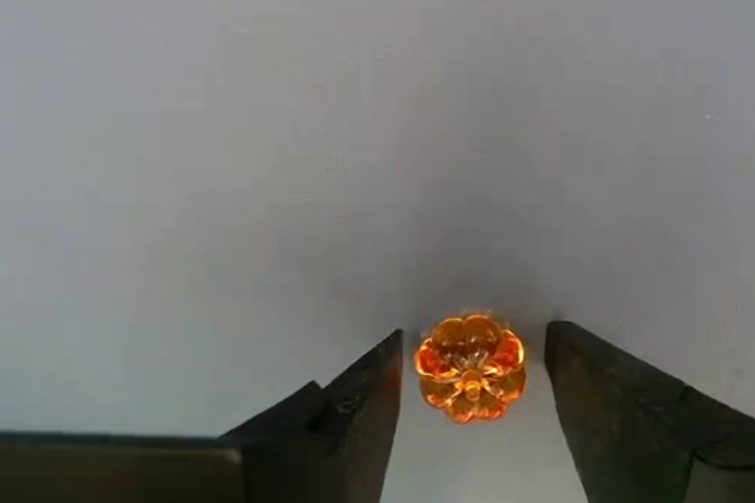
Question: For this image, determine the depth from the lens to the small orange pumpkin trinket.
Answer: 9.3 cm.

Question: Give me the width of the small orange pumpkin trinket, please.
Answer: 2.1 cm.

